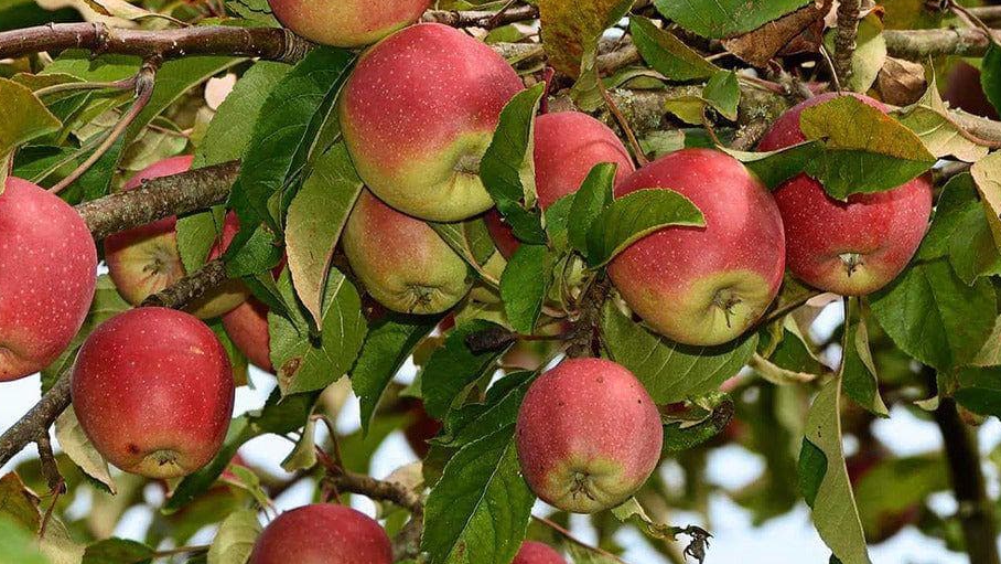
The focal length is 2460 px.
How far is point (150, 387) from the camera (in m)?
0.953
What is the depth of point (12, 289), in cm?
88.4
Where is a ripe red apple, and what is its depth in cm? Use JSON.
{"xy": [845, 223], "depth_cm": 91.5}
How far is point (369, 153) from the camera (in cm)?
91.0
